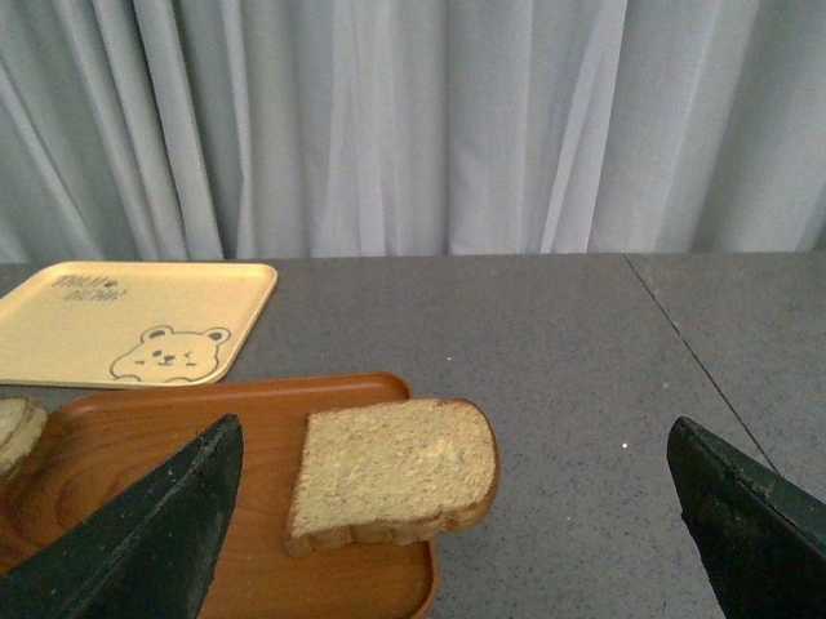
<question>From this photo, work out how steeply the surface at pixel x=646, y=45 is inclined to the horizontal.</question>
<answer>88°</answer>
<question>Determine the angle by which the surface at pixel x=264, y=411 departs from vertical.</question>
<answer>90°</answer>
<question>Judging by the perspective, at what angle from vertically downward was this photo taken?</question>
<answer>57°</answer>
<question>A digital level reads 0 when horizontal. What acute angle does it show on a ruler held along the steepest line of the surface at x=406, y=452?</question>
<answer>9°</answer>
